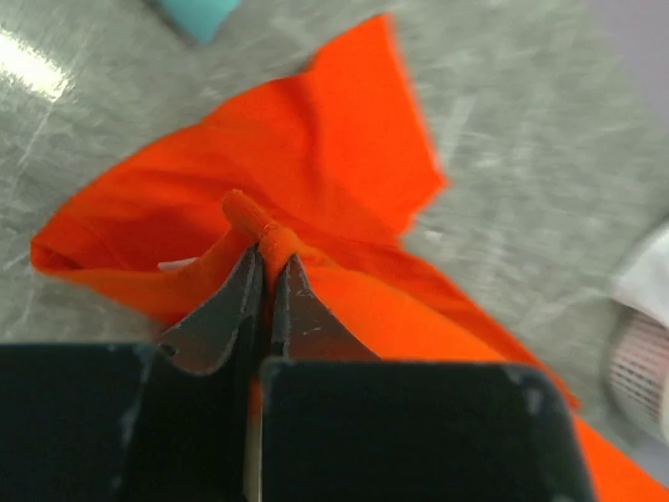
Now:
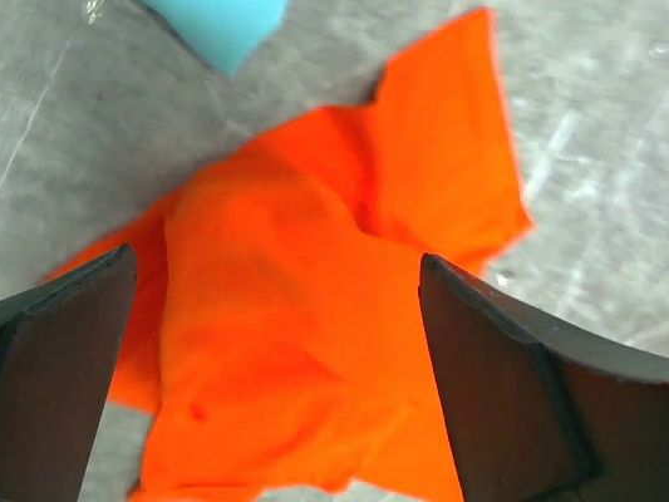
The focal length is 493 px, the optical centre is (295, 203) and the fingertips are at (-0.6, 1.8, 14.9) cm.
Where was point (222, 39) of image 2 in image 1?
[199, 12]
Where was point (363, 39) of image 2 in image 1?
[298, 33]
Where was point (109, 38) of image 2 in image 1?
[122, 24]
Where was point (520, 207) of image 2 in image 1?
[432, 170]
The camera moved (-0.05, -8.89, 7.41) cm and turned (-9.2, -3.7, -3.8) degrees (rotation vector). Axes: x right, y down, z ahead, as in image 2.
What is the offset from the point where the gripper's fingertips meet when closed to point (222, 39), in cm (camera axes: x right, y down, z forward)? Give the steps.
Match in image 1: (199, 12)
Lens distortion: small
Without the rotation = (199, 12) rotated by (9.2, 3.7, 3.8) degrees = (242, -89)
Disparity in y = -89 - 39 = -128 px
Pixels from centre = -89 - 203 = -292 px
Depth = (focal length * move down - pixels from centre * move ahead) / disparity = (493 * (-8.89) - (-292) * 7.41) / (-128) = (-4382.77 - (-2163.72)) / (-128) = -2219.05 / (-128) = 17.3 cm
Right of the camera = (x - centre x) * depth / focal length = (222 - 295) * 17.3 / 493 = -2.6 cm
Down from the camera = (y - centre y) * depth / focal length = (39 - 203) * 17.3 / 493 = -5.8 cm
Offset = (right, down, depth) - fingertips = (-2.6, -5.8, 17.3) - (-0.6, 1.8, 14.9) = (-2.0, -7.6, 2.4) cm
Between the fingers? no
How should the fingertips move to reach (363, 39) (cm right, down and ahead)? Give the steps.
Match in image 1: (298, 33)
Lens distortion: small
Without the rotation = (298, 33) rotated by (9.2, 3.7, 3.8) degrees = (346, -61)
Disparity in y = -61 - 39 = -100 px
Pixels from centre = -61 - 203 = -264 px
Depth = (focal length * move down - pixels from centre * move ahead) / disparity = (493 * (-8.89) - (-264) * 7.41) / (-100) = (-4382.77 - (-1956.24)) / (-100) = -2426.53 / (-100) = 24.3 cm
Right of the camera = (x - centre x) * depth / focal length = (363 - 295) * 24.3 / 493 = 3.4 cm
Down from the camera = (y - centre y) * depth / focal length = (39 - 203) * 24.3 / 493 = -8.1 cm
Offset = (right, down, depth) - fingertips = (3.4, -8.1, 24.3) - (-0.6, 1.8, 14.9) = (4.0, -9.9, 9.4) cm
Between the fingers? no
